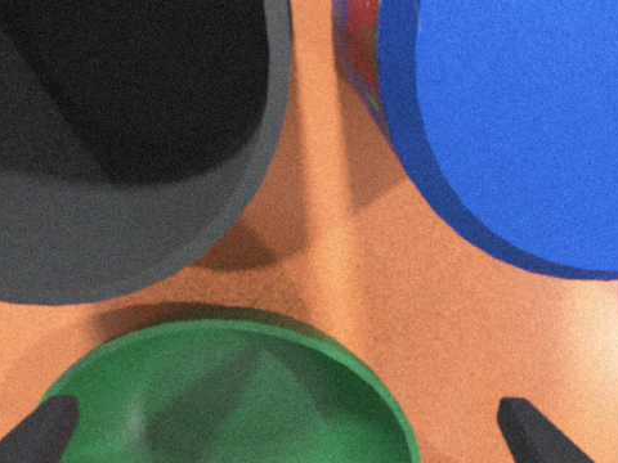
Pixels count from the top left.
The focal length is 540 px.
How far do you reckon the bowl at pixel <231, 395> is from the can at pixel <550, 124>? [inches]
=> 7.2in
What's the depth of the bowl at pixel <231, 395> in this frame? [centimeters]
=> 22.2cm
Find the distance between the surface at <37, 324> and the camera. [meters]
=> 0.211m
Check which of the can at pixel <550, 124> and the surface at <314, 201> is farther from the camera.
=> the surface at <314, 201>
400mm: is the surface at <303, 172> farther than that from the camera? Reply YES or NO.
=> NO
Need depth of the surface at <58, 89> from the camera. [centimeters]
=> 17.0cm
